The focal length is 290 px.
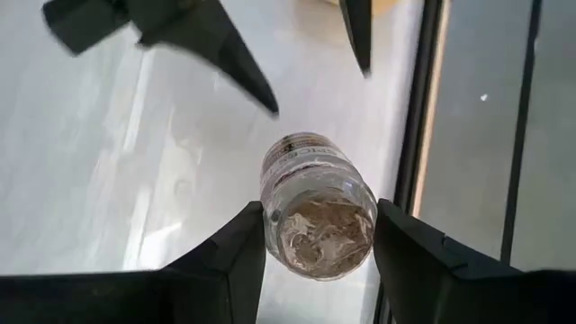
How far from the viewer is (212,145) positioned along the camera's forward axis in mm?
333

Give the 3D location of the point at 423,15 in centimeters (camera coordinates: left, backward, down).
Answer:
(-18.7, -41.5, -21.0)

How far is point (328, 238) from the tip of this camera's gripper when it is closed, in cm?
1.5

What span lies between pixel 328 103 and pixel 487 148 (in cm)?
153.0

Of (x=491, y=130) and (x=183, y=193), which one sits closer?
(x=183, y=193)

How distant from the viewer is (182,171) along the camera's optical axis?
12.72 inches

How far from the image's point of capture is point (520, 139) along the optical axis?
1.61m

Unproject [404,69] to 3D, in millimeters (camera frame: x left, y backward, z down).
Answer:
(-155, -404, -128)

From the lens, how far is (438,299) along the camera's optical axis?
0.06 metres

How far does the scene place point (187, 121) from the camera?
32.6 cm

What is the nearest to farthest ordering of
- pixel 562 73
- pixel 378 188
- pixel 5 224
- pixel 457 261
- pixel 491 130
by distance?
1. pixel 457 261
2. pixel 5 224
3. pixel 378 188
4. pixel 491 130
5. pixel 562 73

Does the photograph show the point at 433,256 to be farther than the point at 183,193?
No

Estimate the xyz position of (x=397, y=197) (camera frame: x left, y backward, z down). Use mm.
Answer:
(-139, -390, 46)

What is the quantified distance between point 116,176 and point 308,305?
10.40 inches

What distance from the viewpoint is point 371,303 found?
0.38 meters

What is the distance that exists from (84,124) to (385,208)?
322mm

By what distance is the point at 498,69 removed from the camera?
158.4 cm

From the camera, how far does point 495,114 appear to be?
1567 mm

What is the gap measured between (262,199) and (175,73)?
273 mm

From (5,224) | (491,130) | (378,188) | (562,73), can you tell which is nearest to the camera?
(5,224)

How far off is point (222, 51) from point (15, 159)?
275 mm

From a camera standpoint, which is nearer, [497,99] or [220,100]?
[220,100]

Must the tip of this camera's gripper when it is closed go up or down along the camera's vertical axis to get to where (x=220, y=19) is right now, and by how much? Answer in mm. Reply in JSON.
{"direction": "up", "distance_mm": 91}

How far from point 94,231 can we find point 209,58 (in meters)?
0.25

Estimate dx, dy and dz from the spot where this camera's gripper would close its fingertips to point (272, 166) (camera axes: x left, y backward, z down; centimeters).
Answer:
(1.9, -0.7, -1.7)

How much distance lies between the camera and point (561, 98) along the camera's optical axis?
1.71 meters

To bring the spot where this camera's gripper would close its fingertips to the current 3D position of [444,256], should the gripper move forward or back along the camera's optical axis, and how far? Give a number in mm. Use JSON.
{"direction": "back", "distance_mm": 45}
